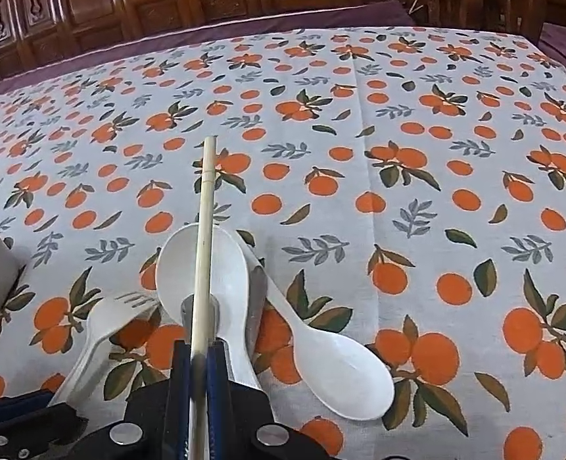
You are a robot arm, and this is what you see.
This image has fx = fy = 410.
Which one is deeper in the image, pixel [5, 82] or pixel [346, 178]?

Pixel [5, 82]

Answer this for the image: pixel [298, 440] closer to the camera than pixel [94, 246]?

Yes

What's the distance between pixel [94, 246] and pixel [5, 82] in millimetres?

1442 mm

please estimate depth for pixel [404, 199]
(Unit: millimetres)

265 mm

Pixel [404, 199] and pixel [346, 178]: distance in millimetres?

46 mm

